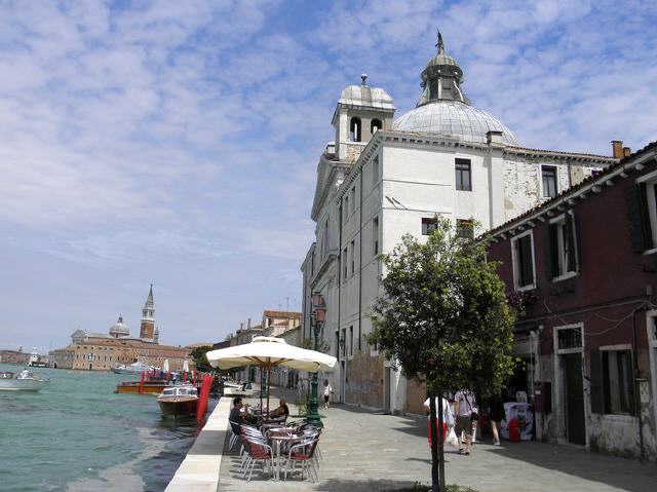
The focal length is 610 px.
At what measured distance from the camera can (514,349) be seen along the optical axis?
1575 centimetres

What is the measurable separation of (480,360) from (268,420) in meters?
6.28

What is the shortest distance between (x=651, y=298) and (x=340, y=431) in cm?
897

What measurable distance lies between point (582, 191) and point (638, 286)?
8.36ft

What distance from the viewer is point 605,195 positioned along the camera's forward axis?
1245 centimetres

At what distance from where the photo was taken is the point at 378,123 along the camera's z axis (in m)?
40.3

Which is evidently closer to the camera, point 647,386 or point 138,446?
point 647,386

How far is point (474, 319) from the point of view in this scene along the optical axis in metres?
7.89

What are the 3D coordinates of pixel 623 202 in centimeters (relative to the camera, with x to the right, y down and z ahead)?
(576, -84, 1188)

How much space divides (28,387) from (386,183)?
147ft

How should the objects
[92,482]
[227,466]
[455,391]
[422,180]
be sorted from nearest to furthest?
[455,391], [227,466], [92,482], [422,180]

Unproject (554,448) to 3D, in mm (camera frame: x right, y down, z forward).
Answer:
(4908, 4385, 13195)

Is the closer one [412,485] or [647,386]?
[412,485]

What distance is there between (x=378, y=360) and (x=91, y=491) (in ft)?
50.6

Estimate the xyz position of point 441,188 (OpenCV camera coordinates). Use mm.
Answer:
(4984, -2526, 26734)

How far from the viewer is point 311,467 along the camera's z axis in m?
10.3

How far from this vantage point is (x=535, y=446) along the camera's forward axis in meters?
13.5

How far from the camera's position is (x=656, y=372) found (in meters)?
10.8

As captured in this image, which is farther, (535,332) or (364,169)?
(364,169)

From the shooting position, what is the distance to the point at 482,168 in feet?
89.3

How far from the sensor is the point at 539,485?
28.9 feet

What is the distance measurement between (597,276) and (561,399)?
10.1 ft

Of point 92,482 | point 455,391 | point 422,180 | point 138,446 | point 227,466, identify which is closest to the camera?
point 455,391
